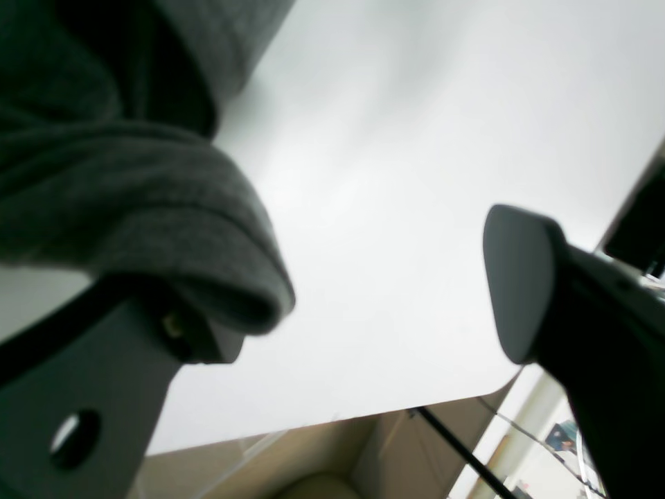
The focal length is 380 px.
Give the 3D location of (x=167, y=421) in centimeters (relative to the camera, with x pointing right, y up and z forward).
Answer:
(-8.3, -8.8, 20.2)

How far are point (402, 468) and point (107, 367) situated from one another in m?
1.94

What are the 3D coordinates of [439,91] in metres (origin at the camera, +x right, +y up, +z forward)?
(0.057, 0.083, 0.197)

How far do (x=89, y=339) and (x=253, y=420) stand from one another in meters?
0.20

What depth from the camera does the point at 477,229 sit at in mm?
270

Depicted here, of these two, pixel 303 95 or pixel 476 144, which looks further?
pixel 476 144

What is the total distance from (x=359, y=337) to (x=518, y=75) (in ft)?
0.63

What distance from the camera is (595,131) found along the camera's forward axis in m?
0.30

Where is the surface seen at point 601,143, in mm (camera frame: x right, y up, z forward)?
(237, 93, 313)

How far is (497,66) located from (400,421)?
1.81 metres

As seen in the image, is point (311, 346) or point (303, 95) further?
point (311, 346)

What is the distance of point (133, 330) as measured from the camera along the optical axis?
0.07m

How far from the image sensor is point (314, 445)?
163.5cm

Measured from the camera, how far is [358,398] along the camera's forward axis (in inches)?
11.22

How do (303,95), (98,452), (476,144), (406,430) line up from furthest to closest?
(406,430) > (476,144) > (303,95) > (98,452)

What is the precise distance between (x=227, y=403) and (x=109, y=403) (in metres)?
0.16

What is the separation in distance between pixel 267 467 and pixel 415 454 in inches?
25.39

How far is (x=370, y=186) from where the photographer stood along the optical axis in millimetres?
202

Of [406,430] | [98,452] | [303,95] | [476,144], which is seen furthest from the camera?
[406,430]

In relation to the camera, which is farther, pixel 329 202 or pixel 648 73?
pixel 648 73

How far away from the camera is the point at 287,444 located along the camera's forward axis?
1.53m

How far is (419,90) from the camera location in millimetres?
190

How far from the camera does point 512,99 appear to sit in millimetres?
226
